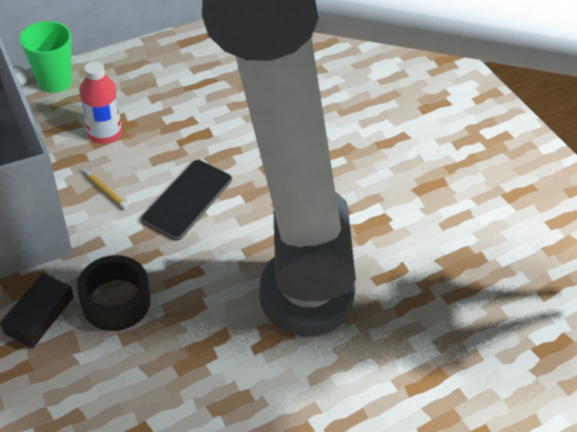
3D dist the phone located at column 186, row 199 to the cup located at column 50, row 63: 35 centimeters
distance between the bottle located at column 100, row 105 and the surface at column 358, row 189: 44 centimeters
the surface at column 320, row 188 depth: 99 centimeters
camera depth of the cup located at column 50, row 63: 141 centimeters
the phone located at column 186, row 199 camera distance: 133 centimeters
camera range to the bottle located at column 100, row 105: 133 centimeters
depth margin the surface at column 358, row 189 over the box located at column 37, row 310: 22 centimeters
